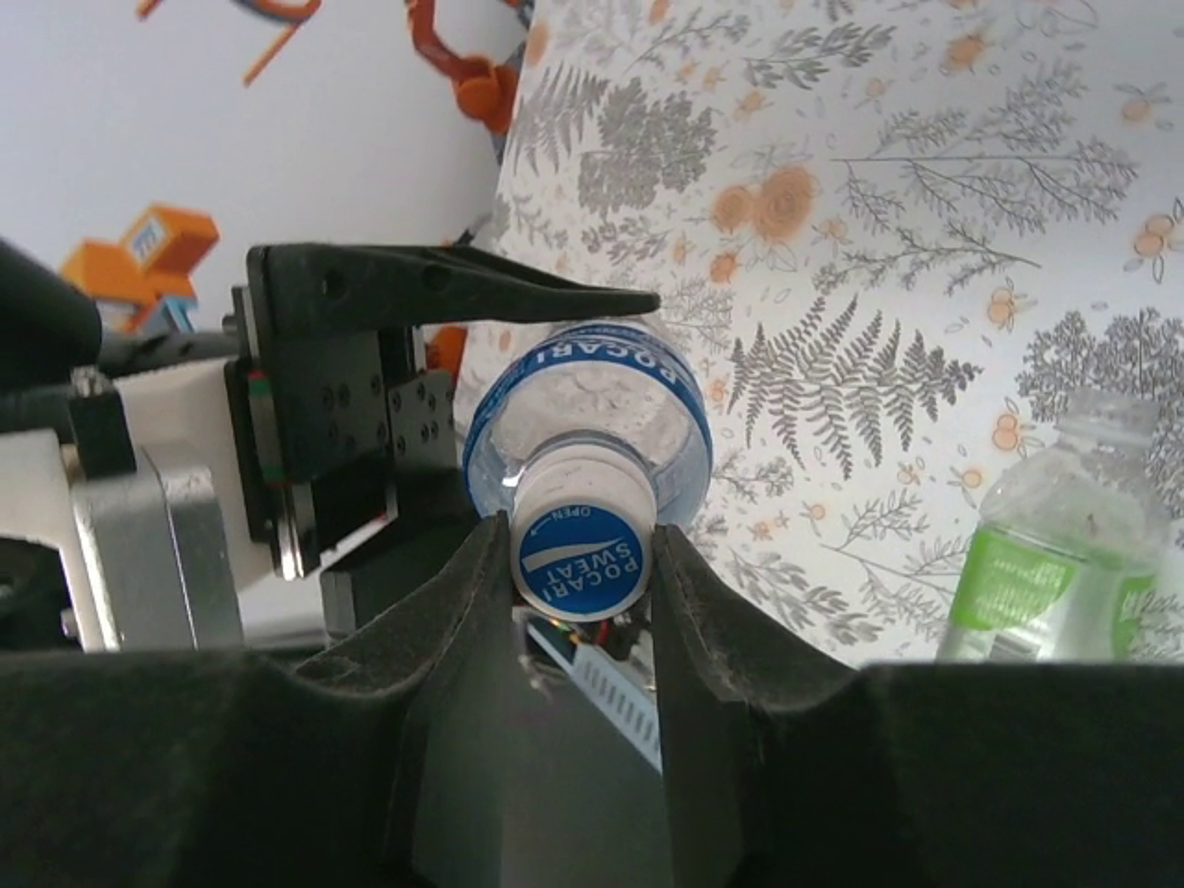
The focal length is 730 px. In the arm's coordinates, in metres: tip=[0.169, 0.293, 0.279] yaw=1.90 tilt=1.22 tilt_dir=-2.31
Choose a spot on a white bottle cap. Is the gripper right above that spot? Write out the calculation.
White bottle cap: at (585, 507)
Where the gripper would land: (1040, 526)
Gap right in the image ≈ 0.009 m, ignoring height (the point only appears left of the landing spot because of the viewpoint)
Gap up in the image ≈ 0.005 m
Image right, in the arm's axes = (cos(yaw), sin(yaw)) = (cos(1.90), sin(1.90)) = (-0.323, 0.946)
Image up, in the arm's axes = (-sin(yaw), cos(yaw)) = (-0.946, -0.323)
Move = gap right × image right + gap up × image up = 0.009 × (-0.323, 0.946) + 0.005 × (-0.946, -0.323) = (-0.008, 0.007) m
Target = tip + move = (0.169, 0.293) + (-0.008, 0.007) = (0.161, 0.300) m
Distance to move = √((-0.008)² + 0.007²) = 0.011 m
Lined up (within 0.02 m)? 0.011 < 0.02, so yes
